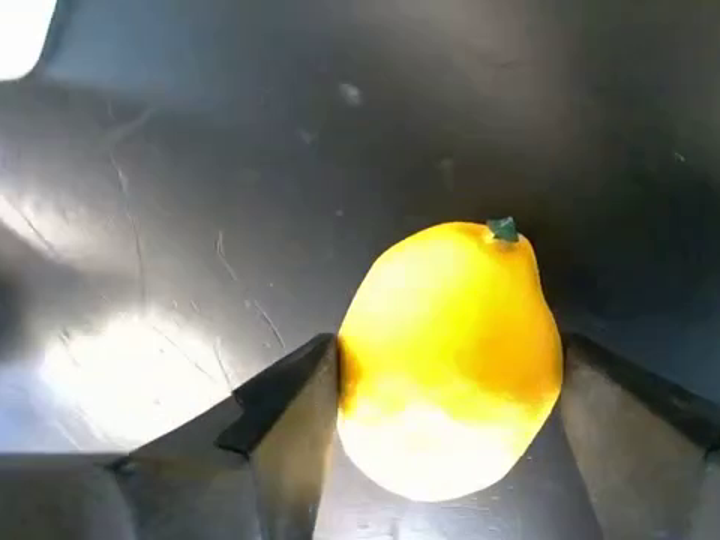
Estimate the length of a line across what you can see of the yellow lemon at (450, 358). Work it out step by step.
Physical size ≈ 5.8 cm
Edges: (450, 224), (450, 497)
Apparent size = 497 − 224 = 273 px
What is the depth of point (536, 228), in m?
0.120
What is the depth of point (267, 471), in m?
0.064
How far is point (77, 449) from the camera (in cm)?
22.6
